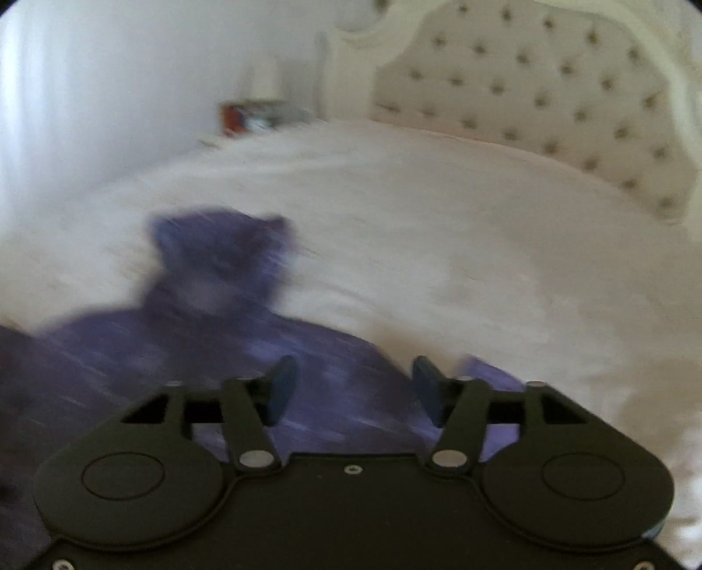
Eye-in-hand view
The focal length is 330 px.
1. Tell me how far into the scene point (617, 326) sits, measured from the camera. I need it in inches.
13.4 in
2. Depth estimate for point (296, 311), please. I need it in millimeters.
358 mm
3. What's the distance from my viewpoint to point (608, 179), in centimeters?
73.6 cm
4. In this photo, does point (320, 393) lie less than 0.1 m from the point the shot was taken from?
no
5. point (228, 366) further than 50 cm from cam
no
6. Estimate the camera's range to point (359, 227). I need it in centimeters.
52.1 cm
